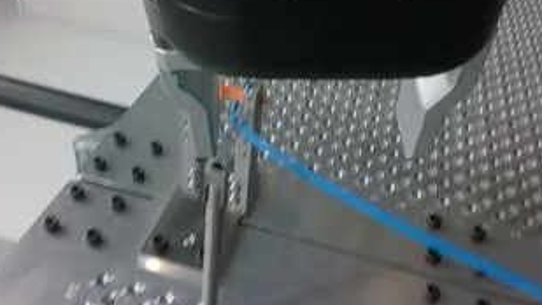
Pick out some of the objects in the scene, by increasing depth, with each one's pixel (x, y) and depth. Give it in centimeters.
black bolt: [432, 293], 32.9 cm
black bolt: [158, 242], 33.4 cm
black bolt: [93, 237], 33.6 cm
black bolt: [51, 223], 34.4 cm
black bolt: [432, 256], 35.1 cm
black bolt: [118, 204], 35.8 cm
black bolt: [76, 191], 36.3 cm
black bolt: [477, 234], 37.1 cm
black bolt: [434, 221], 37.5 cm

